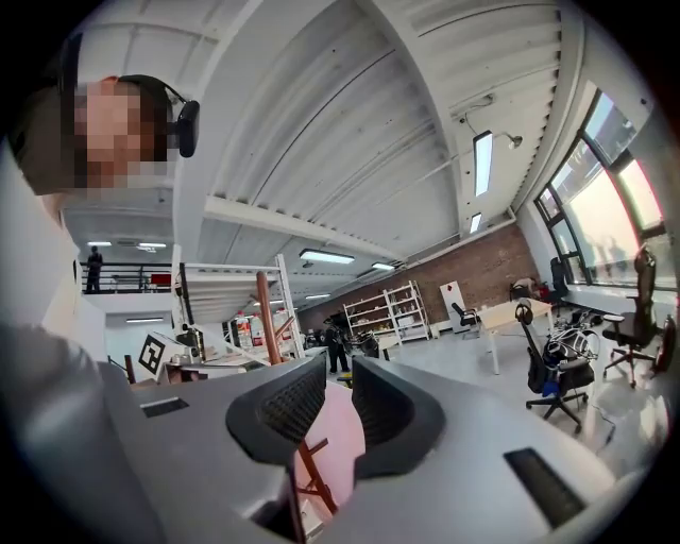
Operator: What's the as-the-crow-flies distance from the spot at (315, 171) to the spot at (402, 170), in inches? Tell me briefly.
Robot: The 3D distance between the spot at (315, 171) and the spot at (402, 170) comes to 40 in.
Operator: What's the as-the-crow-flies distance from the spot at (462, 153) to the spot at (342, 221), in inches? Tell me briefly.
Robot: The 3D distance between the spot at (462, 153) and the spot at (342, 221) comes to 71 in.
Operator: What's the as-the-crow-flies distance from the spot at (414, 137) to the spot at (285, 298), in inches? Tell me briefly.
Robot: The 3D distance between the spot at (414, 137) and the spot at (285, 298) comes to 73 in.
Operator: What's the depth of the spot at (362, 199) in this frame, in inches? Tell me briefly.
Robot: The depth of the spot at (362, 199) is 79 in.
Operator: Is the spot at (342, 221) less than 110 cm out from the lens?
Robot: no
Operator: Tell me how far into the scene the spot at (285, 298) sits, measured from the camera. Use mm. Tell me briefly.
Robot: In camera coordinates, the spot at (285, 298) has a depth of 920 mm.
